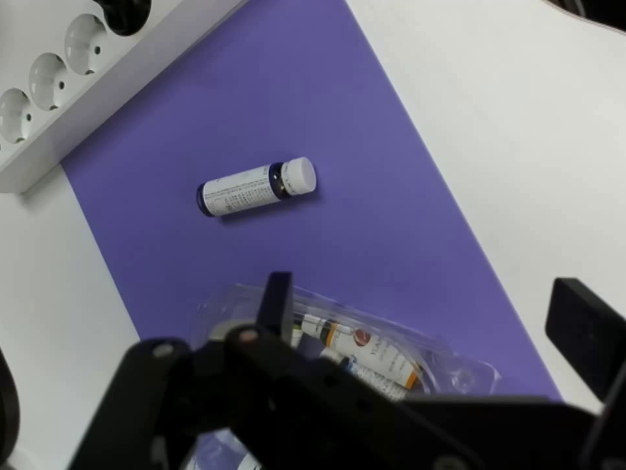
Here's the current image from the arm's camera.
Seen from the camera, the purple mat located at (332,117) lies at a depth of 300 millimeters.
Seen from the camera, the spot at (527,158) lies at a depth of 258 millimeters.
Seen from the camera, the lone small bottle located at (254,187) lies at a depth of 298 millimeters.
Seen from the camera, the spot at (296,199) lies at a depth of 314 millimeters.
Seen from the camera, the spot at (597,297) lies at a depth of 136 millimeters.
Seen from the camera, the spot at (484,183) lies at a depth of 267 millimeters.
